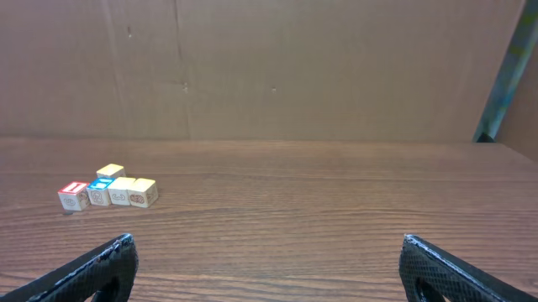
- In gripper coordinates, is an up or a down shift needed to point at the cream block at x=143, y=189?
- Down
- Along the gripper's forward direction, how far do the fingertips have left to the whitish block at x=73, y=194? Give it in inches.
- 9.9 inches
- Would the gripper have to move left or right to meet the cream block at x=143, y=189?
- Left
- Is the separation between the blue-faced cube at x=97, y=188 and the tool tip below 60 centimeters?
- Yes
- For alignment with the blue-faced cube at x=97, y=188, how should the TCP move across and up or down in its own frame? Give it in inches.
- 9.8 inches left, 5.7 inches down
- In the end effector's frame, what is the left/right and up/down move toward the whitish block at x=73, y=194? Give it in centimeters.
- 27.7 centimeters left, 14.7 centimeters down
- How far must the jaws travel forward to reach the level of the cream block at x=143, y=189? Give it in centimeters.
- 26.4 centimeters
